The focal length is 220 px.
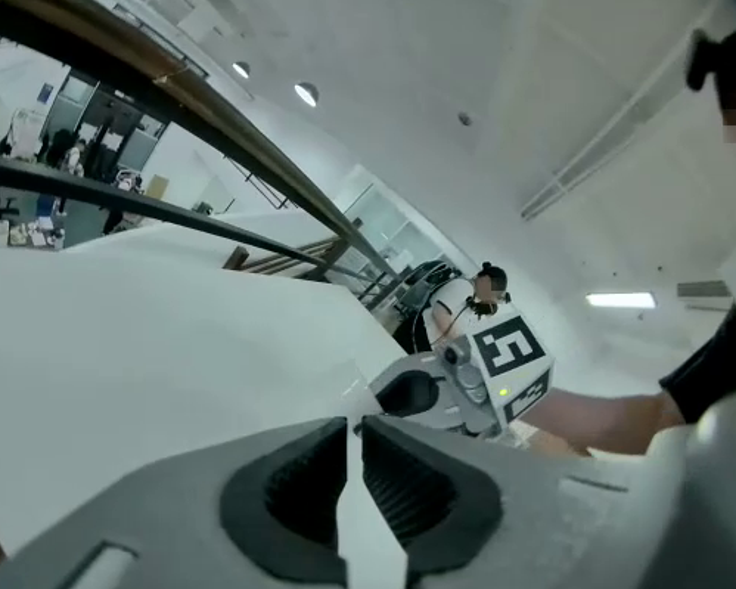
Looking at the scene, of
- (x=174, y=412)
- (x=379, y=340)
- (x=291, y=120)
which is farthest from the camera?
(x=291, y=120)

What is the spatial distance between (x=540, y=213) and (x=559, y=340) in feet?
8.12

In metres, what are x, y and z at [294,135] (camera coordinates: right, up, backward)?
(-1.685, 3.812, -4.562)

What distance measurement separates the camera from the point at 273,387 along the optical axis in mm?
300

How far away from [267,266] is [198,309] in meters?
3.25

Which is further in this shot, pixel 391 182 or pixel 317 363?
pixel 391 182

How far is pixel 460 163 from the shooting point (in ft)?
12.38

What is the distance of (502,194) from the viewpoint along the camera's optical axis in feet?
12.13

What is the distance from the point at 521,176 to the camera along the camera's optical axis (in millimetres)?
3120

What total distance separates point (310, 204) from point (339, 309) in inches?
15.12

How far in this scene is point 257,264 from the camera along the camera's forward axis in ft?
9.76

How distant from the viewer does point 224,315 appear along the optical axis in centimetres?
33.0

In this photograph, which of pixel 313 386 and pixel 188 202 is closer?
pixel 313 386

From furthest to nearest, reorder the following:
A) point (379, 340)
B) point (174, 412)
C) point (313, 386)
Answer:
point (379, 340) > point (313, 386) > point (174, 412)

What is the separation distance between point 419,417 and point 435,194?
4.45m

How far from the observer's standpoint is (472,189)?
12.498 feet

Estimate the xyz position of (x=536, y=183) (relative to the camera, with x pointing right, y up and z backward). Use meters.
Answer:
(2.689, 1.805, -2.962)

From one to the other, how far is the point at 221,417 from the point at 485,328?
0.971ft

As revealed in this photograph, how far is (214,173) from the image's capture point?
479.6 cm

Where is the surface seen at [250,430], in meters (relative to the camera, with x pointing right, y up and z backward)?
(-0.138, -0.159, -0.214)

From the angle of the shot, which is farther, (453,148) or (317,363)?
(453,148)

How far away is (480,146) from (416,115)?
137.5 centimetres

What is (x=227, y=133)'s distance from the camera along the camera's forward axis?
313 millimetres
